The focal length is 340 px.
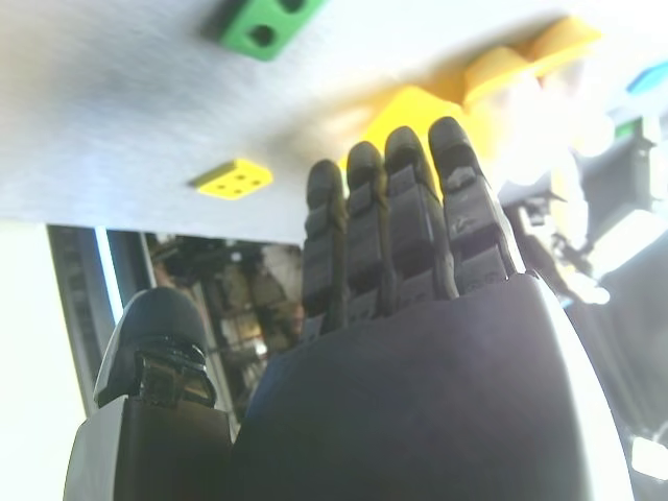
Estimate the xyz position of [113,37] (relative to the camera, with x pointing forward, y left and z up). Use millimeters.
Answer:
(118, 86, 81)

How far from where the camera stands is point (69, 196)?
0.657ft

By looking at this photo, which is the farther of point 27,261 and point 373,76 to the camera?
point 27,261

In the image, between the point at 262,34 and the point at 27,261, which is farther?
the point at 27,261

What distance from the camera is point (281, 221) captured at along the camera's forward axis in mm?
365

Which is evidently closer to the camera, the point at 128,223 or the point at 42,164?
the point at 42,164

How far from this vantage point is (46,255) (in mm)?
320

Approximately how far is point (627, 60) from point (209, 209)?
35.7 centimetres

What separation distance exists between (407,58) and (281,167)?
0.383 ft

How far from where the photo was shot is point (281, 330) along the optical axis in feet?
3.028

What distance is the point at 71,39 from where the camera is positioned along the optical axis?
11.3 centimetres

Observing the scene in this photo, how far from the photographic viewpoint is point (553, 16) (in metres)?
0.184

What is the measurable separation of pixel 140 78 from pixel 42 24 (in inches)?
1.43

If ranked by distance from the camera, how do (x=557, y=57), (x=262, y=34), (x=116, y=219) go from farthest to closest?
(x=116, y=219)
(x=557, y=57)
(x=262, y=34)

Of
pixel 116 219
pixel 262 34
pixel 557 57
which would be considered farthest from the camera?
pixel 116 219

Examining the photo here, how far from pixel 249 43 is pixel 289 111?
62 mm

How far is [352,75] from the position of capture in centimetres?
18.1

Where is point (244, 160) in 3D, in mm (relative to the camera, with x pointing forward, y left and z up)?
(229, 75, 71)

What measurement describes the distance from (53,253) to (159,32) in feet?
1.010

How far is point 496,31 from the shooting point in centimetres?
18.1

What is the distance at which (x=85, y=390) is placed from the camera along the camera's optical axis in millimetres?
335

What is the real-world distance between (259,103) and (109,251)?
11.69 inches

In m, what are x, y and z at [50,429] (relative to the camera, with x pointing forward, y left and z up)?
(0.305, 0.279, -0.149)
